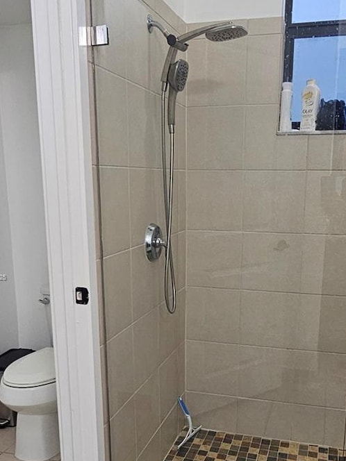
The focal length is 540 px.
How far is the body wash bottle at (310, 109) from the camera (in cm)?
231.6
